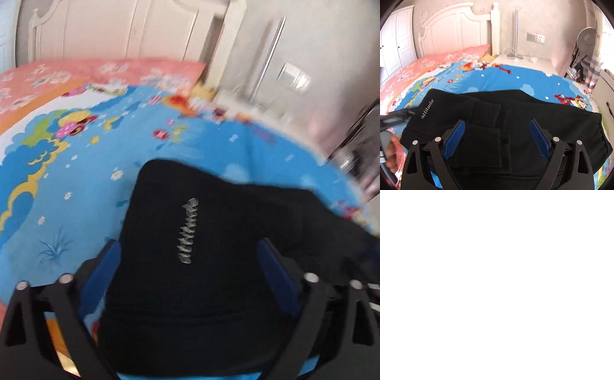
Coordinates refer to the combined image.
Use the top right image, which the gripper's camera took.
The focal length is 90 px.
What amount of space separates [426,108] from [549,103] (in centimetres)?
35.6

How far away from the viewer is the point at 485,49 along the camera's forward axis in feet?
2.483

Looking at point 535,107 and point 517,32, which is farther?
point 517,32

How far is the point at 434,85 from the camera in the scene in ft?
1.215

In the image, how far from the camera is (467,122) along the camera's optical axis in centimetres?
18.2

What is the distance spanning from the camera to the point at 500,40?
30.79 inches

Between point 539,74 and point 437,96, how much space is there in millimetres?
456

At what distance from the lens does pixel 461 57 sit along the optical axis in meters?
0.637

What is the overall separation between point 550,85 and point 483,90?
286mm

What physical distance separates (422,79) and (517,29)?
33.32 inches

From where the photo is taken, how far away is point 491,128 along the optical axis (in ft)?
0.571

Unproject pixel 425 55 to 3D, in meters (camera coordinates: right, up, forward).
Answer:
(-1.322, 0.761, 1.130)

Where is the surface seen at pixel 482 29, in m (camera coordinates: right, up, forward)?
(-0.150, 0.674, 0.708)

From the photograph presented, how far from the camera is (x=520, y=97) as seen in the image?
24.9 centimetres

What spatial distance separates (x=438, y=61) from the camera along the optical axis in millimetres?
725

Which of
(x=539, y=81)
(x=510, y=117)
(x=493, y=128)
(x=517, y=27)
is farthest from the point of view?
(x=517, y=27)

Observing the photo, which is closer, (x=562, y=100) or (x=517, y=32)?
(x=562, y=100)

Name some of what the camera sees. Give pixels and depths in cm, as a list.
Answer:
- black pants (526,117): 20.4 cm
- cartoon bedspread (533,81): 36.9 cm
